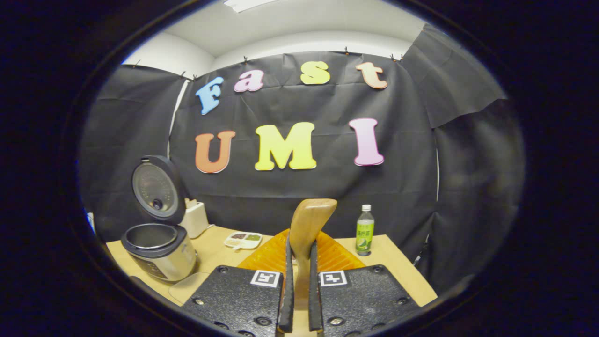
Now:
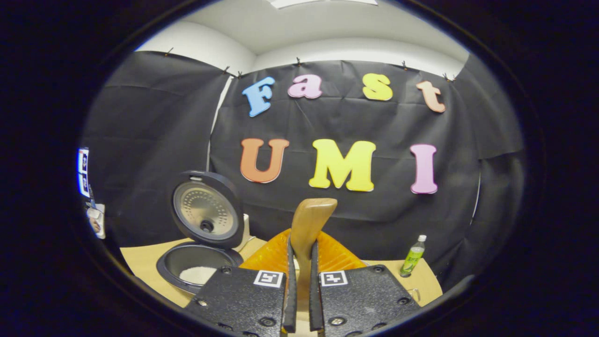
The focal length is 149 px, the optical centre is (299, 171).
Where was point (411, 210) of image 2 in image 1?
[359, 183]
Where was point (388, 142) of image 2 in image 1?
[326, 120]
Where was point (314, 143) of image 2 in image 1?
[257, 130]
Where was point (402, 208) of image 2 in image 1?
[349, 181]
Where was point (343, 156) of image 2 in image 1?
[284, 138]
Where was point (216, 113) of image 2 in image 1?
[173, 116]
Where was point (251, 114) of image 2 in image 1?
[202, 112]
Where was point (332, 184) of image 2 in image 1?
[276, 165]
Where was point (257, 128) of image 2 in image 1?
[207, 124]
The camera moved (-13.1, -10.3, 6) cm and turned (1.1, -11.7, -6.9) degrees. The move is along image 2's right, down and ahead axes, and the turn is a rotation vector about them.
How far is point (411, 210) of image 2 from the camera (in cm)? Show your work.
In image 1: (359, 183)
Lens distortion: too large to triangulate
Depth ≈ 60.2 cm
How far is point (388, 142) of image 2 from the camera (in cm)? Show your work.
In image 1: (326, 120)
Lens distortion: too large to triangulate
Depth ≈ 69.3 cm
